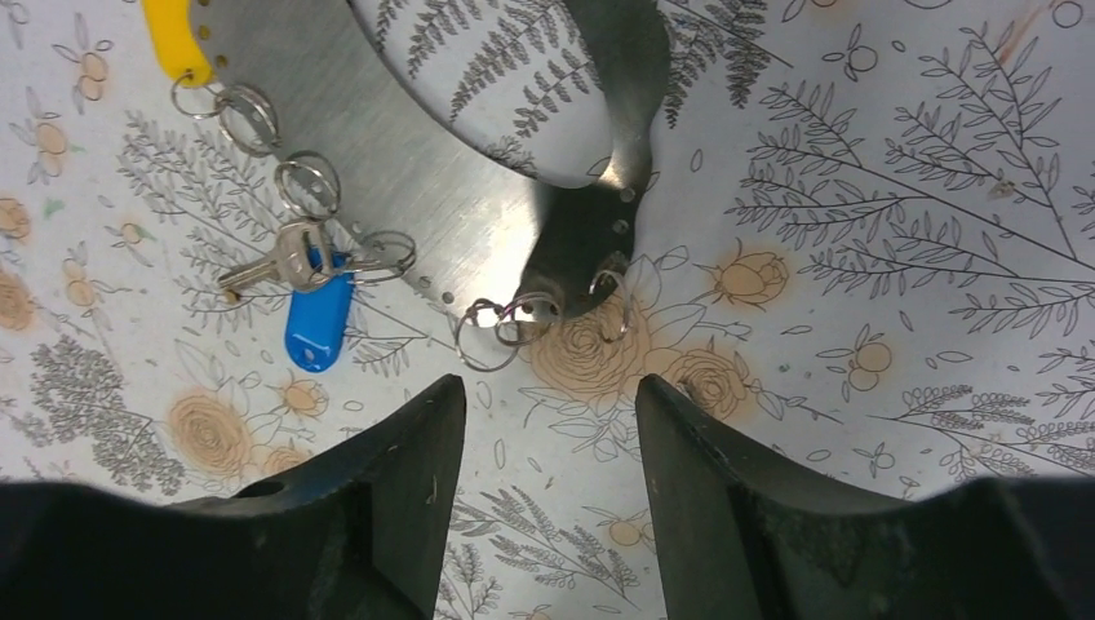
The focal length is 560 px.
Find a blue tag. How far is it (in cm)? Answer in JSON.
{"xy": [320, 306], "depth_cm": 20.2}
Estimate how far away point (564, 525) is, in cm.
21.4
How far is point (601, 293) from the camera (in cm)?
18.0
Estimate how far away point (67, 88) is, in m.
0.199
